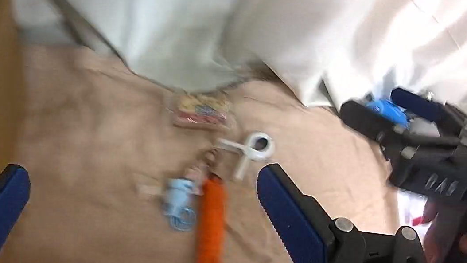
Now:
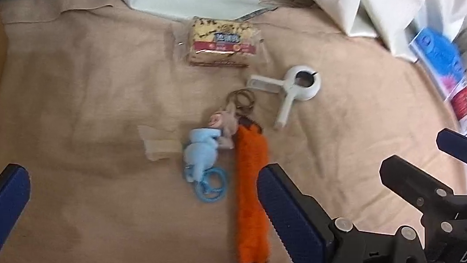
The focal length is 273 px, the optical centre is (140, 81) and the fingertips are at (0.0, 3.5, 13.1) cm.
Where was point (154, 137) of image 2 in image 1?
[142, 181]
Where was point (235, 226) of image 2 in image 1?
[197, 249]
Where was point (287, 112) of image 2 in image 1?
[243, 169]
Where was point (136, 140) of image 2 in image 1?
[128, 182]
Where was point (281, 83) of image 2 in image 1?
[241, 146]
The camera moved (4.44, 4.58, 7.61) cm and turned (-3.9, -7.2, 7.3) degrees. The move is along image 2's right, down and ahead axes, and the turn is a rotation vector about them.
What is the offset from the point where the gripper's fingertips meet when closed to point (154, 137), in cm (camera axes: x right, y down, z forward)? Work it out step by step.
Same point in image 1: (142, 181)
Lens distortion: small
Without the rotation = (142, 181) rotated by (3.9, 7.2, -7.3) degrees = (187, 158)
Disparity in x = 187 - 154 = 33 px
Pixels from centre = 187 - 140 = 47 px
Depth = (focal length · move right - pixels from centre · move ahead) / disparity = (273 · 4.44 - 47 · 7.61) / 33 = (1212.12 - 357.67) / 33 = 854.45 / 33 = 25.9 cm
Right of the camera = (x - centre x) · depth / focal length = (154 - 140) · 25.9 / 273 = 1.3 cm
Down from the camera = (y - centre y) · depth / focal length = (137 - 81) · 25.9 / 273 = 5.3 cm
Offset = (right, down, depth) - fingertips = (1.3, 5.3, 25.9) - (0.0, 3.5, 13.1) = (1.3, 1.8, 12.8) cm
Would closing now pinch that exact spot? no
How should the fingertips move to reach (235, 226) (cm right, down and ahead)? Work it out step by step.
Same point in image 1: (197, 249)
Lens distortion: too large to triangulate
Depth ≈ 21.1 cm
Right of the camera ≈ 8.6 cm
Down from the camera ≈ 13.1 cm
Offset = (right, down, depth) - fingertips = (8.6, 13.1, 21.1) - (0.0, 3.5, 13.1) = (8.6, 9.6, 8.0) cm
Would closing now pinch that exact spot? no
